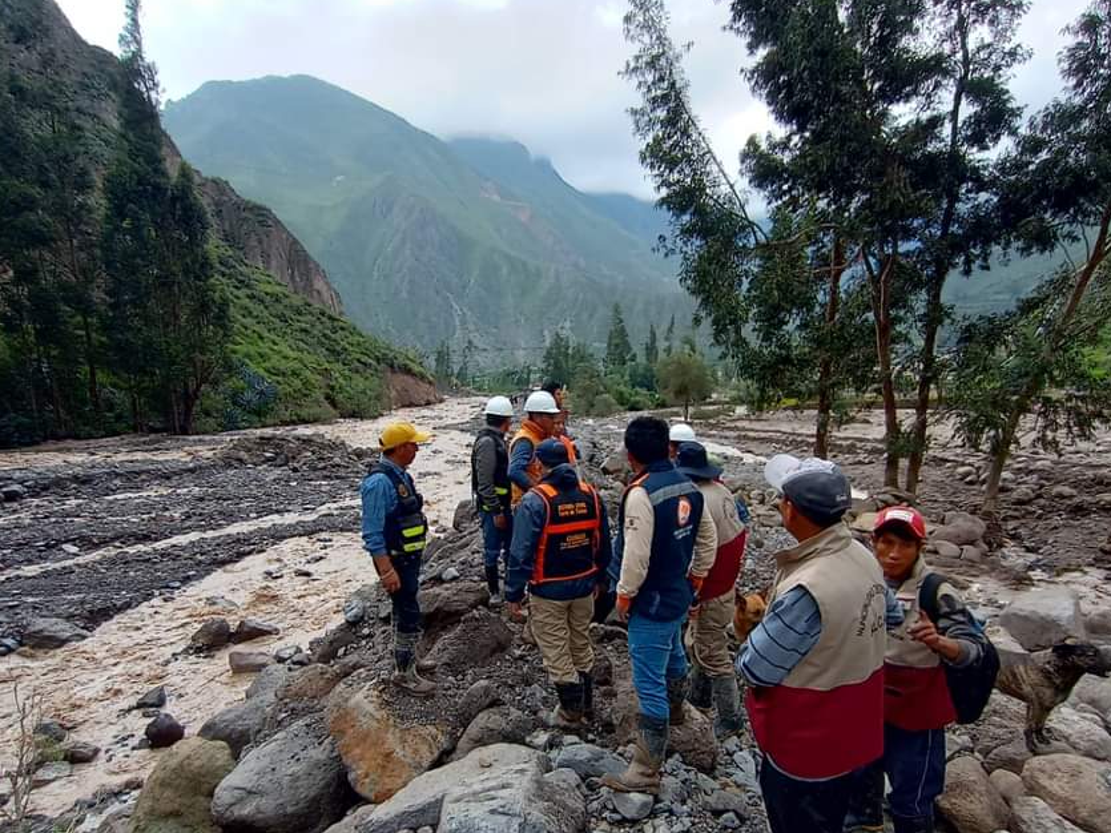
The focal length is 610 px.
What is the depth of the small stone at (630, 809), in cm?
319.9
